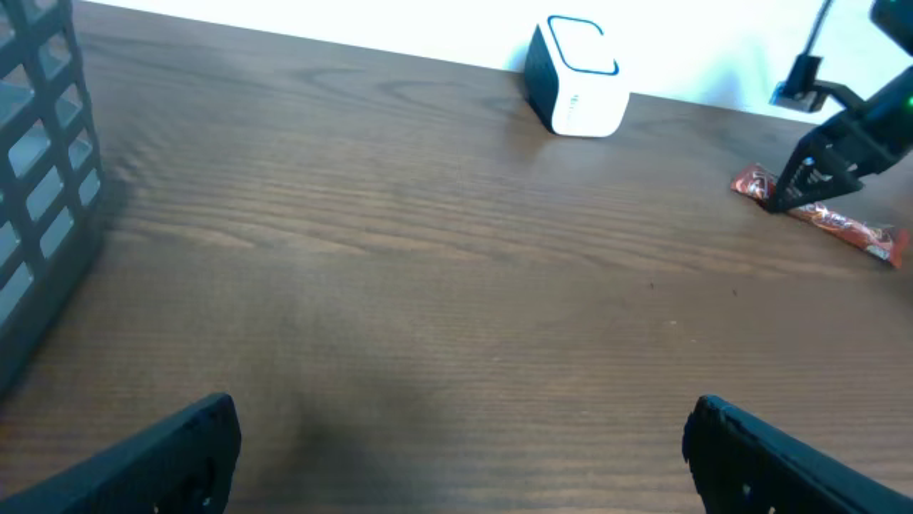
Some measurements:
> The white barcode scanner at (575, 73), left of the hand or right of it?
Confirmed: right.
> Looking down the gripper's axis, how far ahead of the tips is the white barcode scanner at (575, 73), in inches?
17.0 inches.
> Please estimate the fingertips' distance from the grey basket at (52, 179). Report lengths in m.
Close to 0.218 metres.
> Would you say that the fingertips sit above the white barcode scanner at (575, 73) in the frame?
No.
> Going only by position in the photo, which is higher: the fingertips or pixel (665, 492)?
In the photo, the fingertips appear higher than pixel (665, 492).
